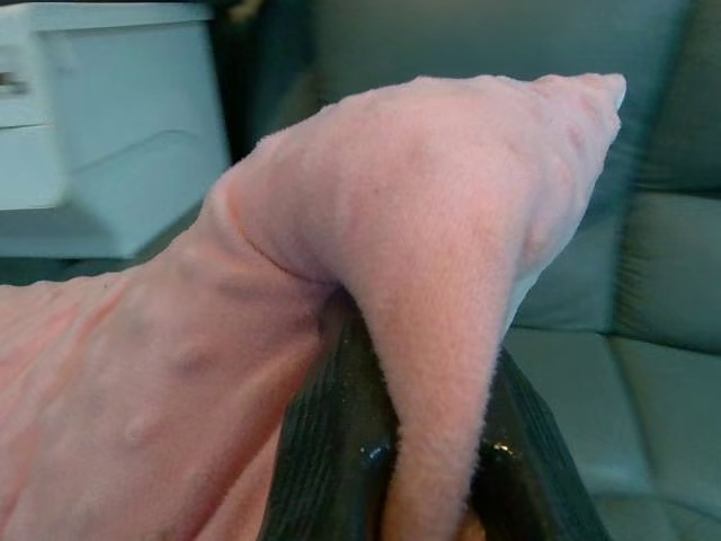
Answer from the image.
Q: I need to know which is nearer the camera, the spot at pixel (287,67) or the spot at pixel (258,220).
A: The spot at pixel (258,220).
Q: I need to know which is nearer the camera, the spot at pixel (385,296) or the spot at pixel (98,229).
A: The spot at pixel (385,296).
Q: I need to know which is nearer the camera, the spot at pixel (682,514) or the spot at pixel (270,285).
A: The spot at pixel (270,285).
